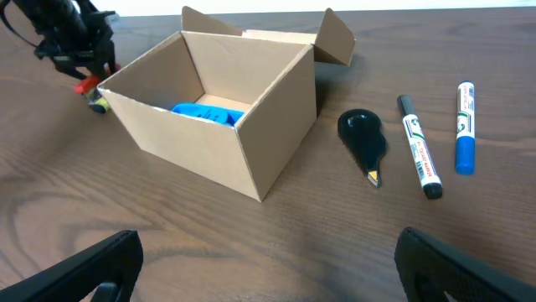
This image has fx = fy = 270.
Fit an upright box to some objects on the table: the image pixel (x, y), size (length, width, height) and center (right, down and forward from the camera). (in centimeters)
- black whiteboard marker: [430, 183]; [13.3, 1.5, 1.6]; [15.0, -0.9, 27.9] cm

